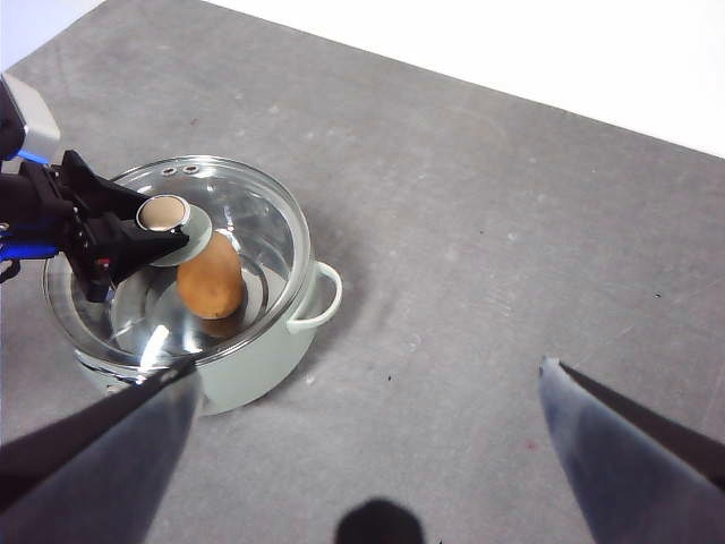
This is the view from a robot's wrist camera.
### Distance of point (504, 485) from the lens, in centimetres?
The depth is 49.8 centimetres.

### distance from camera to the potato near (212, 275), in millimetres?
Depth: 497 millimetres.

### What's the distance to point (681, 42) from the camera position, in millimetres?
661 millimetres from the camera.

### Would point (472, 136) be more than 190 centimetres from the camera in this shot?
Nope.

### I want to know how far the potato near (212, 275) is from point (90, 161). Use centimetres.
About 36.0 centimetres, straight-line.

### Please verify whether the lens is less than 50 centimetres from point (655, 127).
Nope.

